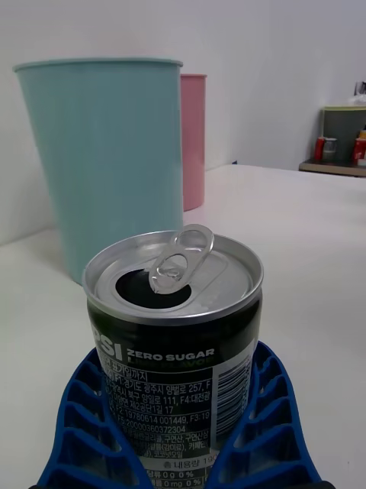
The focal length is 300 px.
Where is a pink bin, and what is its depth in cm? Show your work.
Location: (194, 137)
Opposite edges: (193, 74), (193, 208)
Size in the image = 208 − 74 = 134 px
True size ≈ 22.1 cm
Depth = focal length × true size / size in the image = 300 × 22.1 / 134 = 49.5 cm
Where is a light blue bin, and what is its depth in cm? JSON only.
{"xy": [107, 153], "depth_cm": 26.6}
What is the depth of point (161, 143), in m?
0.29
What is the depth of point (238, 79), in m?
0.84
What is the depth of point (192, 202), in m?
0.56
